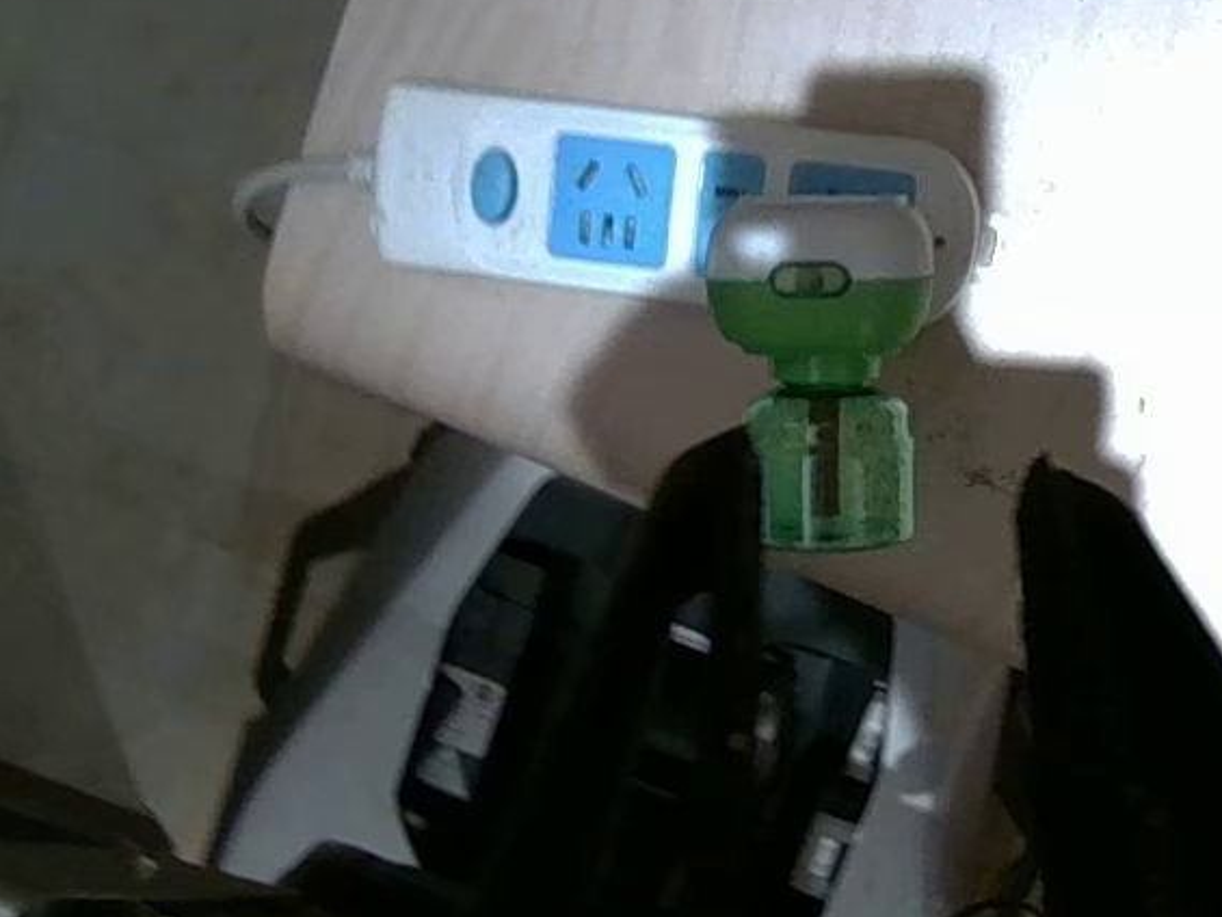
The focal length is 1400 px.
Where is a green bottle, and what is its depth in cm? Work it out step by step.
Pixel: (820, 260)
Endpoints: (818, 197), (818, 550)
Size in the image = 550 - 197 = 353 px
Real size ≈ 8.0 cm
Distance from the camera = focal length * real size / size in the image = 1400 * 8.0 / 353 = 31.7 cm
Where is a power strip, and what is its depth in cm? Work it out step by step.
Pixel: (572, 195)
Endpoints: (667, 300), (687, 117)
Size in the image = sqrt((687 - 667)^2 + (300 - 117)^2) = 184 px
Real size ≈ 5.2 cm
Distance from the camera = focal length * real size / size in the image = 1400 * 5.2 / 184 = 39.6 cm
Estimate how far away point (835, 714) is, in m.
1.007
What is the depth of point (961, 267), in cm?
40.4
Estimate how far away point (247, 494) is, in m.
1.285
